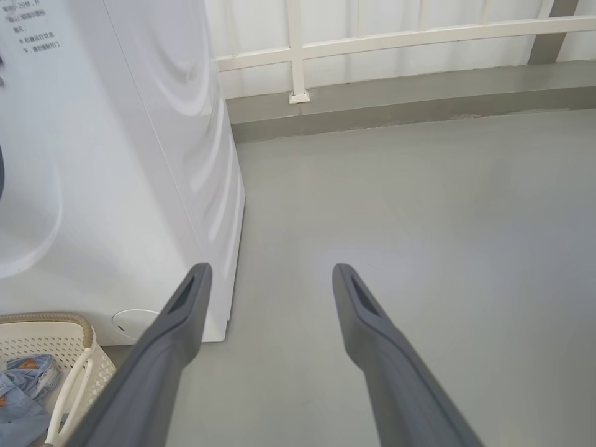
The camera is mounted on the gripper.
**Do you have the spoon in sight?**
No.

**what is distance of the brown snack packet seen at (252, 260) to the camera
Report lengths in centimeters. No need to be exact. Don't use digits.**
Brown snack packet not found.

